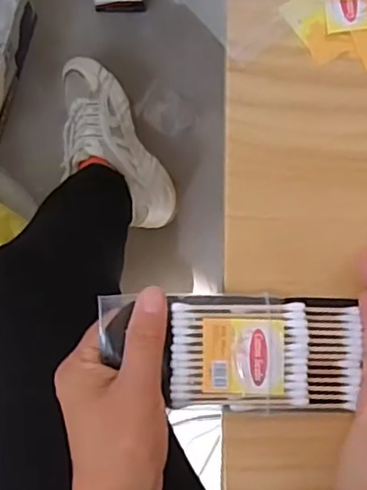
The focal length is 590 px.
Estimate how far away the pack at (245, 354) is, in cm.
31.8
